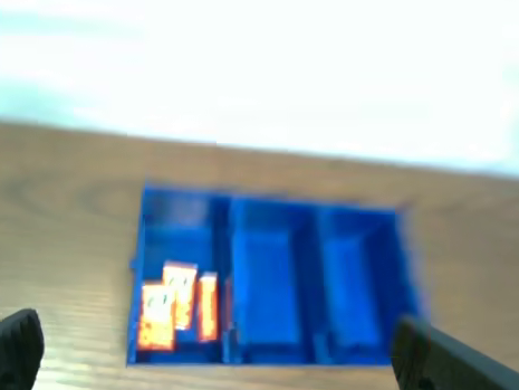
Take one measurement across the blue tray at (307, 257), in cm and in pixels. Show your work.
Actual size: about 17.8 cm
Edge pixels: (272, 365), (281, 199)
Size in the image = sqrt((281 - 272)^2 + (365 - 199)^2) = 166 px
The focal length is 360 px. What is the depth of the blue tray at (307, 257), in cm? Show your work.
Distance = focal length * actual size / size in the image = 360 * 17.8 / 166 = 38.6 cm
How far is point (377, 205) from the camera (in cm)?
54.5
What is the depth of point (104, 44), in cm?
35.7
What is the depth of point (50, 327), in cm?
37.4
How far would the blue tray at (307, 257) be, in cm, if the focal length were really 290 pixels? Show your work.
Distance = focal length * actual size / size in the image = 290 * 17.8 / 166 = 31.1 cm
